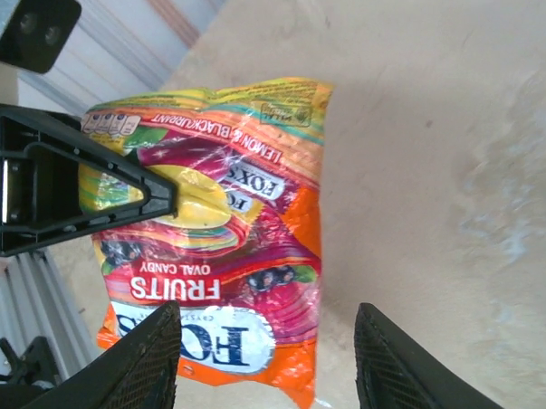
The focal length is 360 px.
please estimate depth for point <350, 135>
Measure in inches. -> Depth: 13.4 in.
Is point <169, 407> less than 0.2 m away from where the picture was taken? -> yes
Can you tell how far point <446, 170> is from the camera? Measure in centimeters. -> Point <446, 170> sits about 27.6 cm away.
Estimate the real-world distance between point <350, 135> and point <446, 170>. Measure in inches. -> Looks like 3.8 in.
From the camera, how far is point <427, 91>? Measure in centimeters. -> Depth: 31.5 cm.
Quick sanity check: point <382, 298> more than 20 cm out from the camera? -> yes
